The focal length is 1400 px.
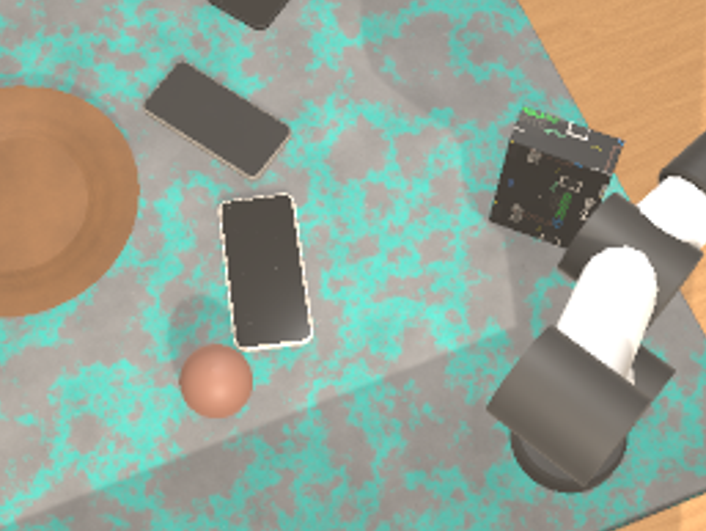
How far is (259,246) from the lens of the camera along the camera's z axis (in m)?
1.335

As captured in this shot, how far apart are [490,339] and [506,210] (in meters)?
0.121

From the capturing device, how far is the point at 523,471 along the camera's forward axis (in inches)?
49.89

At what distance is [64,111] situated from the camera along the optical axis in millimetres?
1380

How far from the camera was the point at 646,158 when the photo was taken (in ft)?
6.749

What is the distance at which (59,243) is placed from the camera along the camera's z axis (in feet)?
4.385

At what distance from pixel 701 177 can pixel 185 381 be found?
0.469 metres

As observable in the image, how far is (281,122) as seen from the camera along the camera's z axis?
138.5cm

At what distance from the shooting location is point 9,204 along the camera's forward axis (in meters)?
1.351

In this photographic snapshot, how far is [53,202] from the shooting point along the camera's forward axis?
1353mm

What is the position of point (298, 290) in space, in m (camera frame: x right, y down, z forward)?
(-0.052, 0.023, 1.319)

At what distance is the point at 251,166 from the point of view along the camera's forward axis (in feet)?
4.482

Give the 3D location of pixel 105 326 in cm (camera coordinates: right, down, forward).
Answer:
(-23.3, 5.7, 131.0)

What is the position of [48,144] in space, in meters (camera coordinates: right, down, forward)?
(-0.305, -0.121, 1.376)
